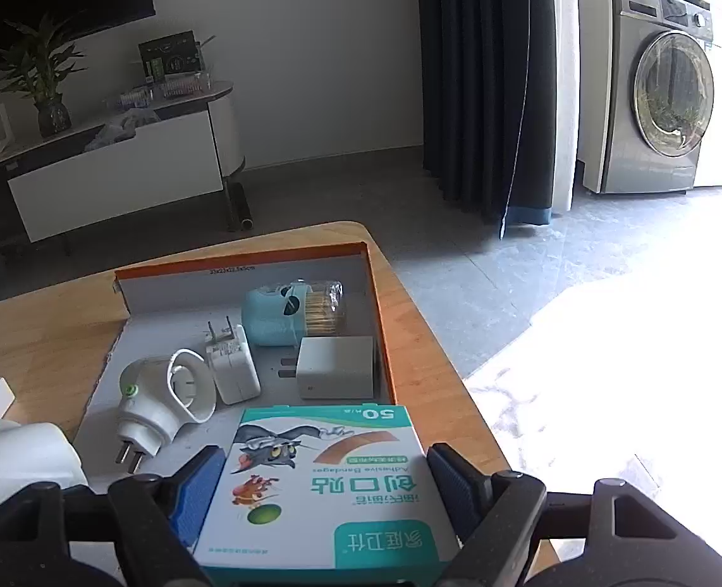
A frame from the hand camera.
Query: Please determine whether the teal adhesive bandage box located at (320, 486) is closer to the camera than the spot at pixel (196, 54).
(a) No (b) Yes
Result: b
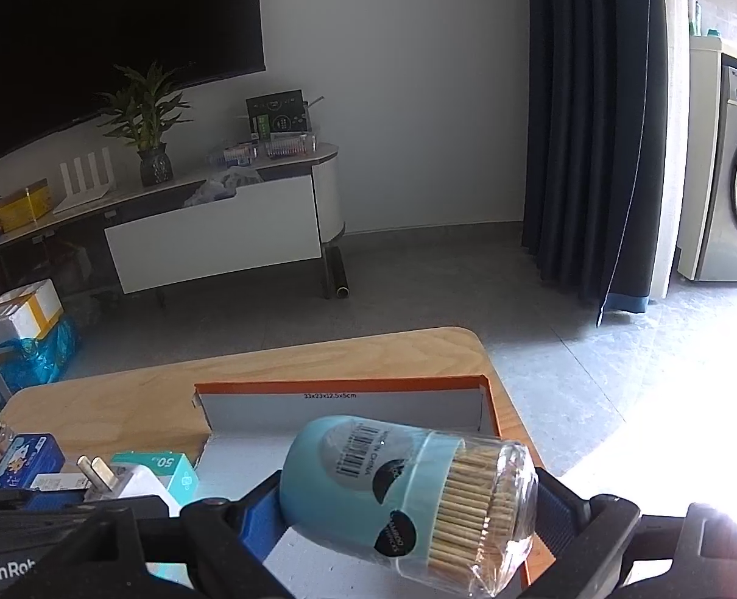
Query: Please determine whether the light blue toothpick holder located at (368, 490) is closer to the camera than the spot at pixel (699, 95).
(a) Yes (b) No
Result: a
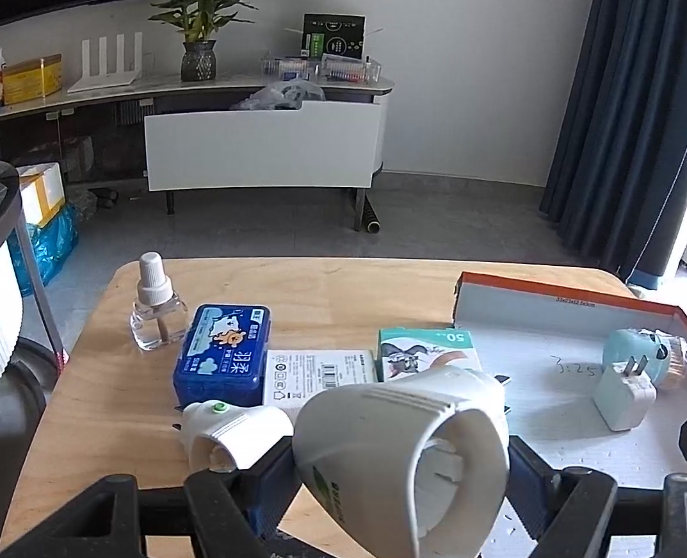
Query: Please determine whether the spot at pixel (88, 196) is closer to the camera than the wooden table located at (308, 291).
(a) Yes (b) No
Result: b
